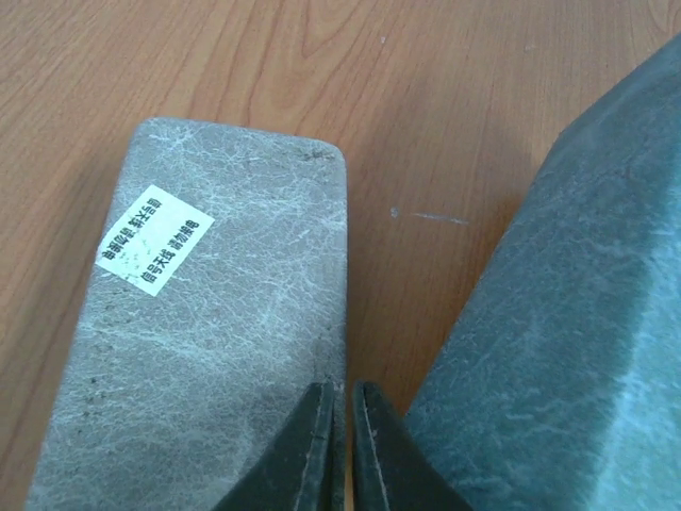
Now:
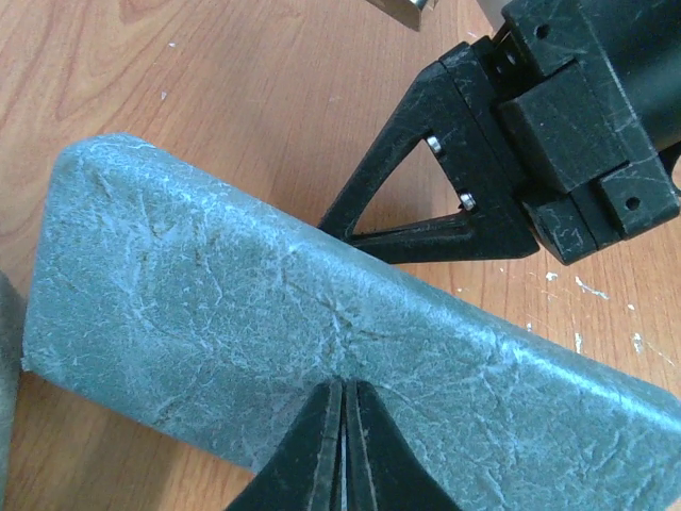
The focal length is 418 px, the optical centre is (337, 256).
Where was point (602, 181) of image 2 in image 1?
out of view
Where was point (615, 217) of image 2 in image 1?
moved
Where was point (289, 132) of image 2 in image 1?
[494, 76]
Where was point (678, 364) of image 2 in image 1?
out of view
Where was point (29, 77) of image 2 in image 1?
[277, 22]
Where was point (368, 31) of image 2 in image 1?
out of view
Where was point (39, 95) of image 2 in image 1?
[287, 37]
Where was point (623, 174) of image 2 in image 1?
out of view
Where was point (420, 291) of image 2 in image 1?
moved
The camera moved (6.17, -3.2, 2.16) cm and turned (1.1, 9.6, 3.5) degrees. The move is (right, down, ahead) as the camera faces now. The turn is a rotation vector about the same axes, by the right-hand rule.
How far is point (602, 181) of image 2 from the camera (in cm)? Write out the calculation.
Same point in image 1: out of view, so can't triangulate
Estimated depth ≈ 9.9 cm
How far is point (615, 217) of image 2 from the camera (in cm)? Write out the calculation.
Same point in image 1: it moved, so can't triangulate
Estimated depth ≈ 10.3 cm
